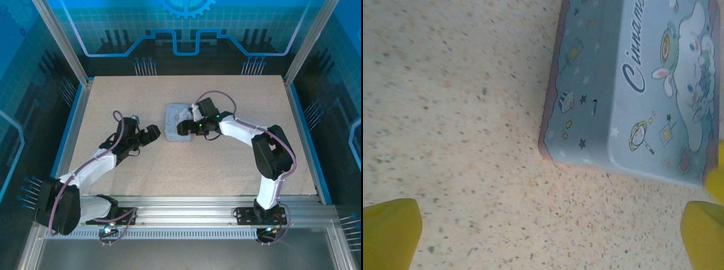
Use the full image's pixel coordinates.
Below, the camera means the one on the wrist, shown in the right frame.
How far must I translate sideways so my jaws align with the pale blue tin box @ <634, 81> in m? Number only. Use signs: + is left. -0.052
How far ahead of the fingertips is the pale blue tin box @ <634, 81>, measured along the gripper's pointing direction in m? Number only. 0.100
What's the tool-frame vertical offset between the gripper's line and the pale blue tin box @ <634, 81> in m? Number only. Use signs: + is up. 0.008
